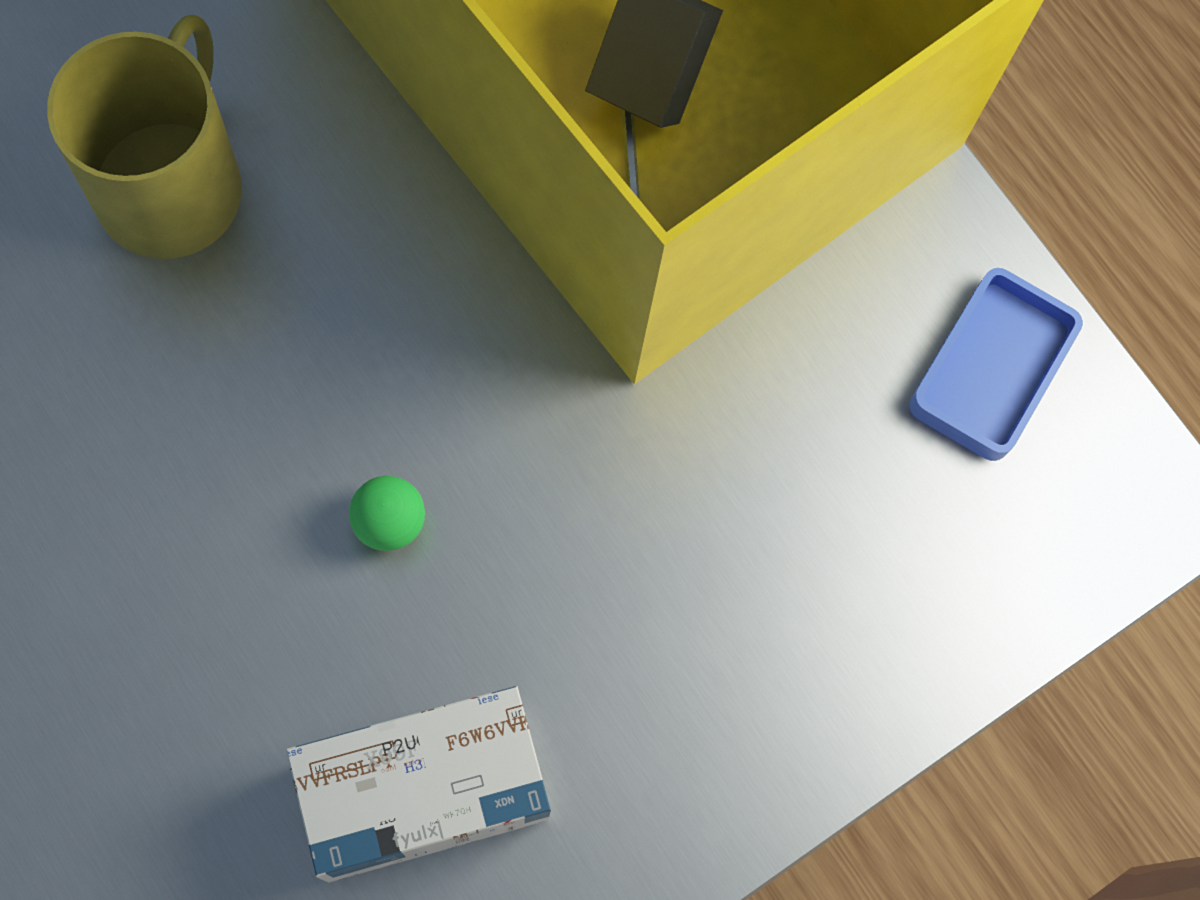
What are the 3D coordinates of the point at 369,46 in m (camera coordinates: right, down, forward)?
(-0.142, -0.248, 1.128)

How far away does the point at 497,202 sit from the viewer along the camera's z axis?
1100mm

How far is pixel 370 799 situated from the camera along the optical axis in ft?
3.120

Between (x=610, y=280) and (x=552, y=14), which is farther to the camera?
(x=552, y=14)

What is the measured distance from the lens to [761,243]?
100.7cm

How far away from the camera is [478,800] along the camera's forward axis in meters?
0.953

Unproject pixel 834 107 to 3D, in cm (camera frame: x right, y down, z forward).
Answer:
(14.6, -21.3, 114.4)

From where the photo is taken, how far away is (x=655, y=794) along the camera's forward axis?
3.372ft

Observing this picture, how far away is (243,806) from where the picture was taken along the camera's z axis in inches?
39.97

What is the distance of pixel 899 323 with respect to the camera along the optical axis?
111.1 centimetres

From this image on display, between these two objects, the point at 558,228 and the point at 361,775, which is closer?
the point at 361,775

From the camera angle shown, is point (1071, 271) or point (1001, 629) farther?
point (1071, 271)

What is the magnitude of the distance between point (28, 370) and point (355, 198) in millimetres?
218

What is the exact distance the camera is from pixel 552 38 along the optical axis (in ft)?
3.765

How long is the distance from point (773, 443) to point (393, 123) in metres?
0.306

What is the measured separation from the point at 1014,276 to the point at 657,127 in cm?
23.6

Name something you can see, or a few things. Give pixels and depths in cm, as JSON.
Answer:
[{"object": "box", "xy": [653, 56], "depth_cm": 108.6}, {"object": "tray", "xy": [996, 364], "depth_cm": 110.3}]

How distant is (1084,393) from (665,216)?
27.4 centimetres
